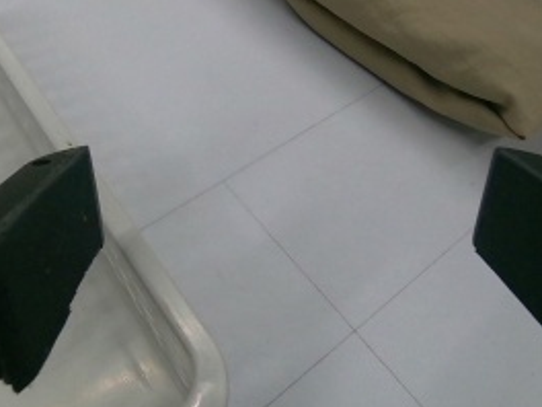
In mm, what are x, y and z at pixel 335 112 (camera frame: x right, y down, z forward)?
(35, -50, 244)

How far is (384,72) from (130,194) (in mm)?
152

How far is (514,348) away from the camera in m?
0.180

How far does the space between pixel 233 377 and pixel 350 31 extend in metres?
0.196

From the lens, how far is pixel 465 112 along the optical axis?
22.3 centimetres

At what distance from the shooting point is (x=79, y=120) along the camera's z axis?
228 millimetres

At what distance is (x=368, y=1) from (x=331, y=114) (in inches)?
2.34

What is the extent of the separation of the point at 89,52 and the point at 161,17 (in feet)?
0.168

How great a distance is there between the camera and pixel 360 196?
0.706 feet

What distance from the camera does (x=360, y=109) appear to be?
0.246m

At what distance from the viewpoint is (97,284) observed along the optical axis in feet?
0.594

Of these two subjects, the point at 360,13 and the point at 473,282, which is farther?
the point at 360,13

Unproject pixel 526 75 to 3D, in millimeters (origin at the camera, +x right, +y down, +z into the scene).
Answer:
(119, -60, 211)

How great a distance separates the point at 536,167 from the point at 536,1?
198 millimetres

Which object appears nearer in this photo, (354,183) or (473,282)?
(473,282)

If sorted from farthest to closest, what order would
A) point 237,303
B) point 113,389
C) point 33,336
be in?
point 237,303 → point 113,389 → point 33,336

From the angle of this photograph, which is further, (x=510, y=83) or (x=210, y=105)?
(x=210, y=105)

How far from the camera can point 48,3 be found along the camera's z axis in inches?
10.96

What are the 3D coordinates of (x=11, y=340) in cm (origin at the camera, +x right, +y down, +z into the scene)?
(-3.9, 2.1, 6.6)

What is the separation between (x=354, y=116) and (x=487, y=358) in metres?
0.134

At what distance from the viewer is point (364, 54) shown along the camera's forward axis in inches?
10.02

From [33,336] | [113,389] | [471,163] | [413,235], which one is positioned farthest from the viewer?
[471,163]

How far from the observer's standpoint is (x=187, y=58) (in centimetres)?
25.9
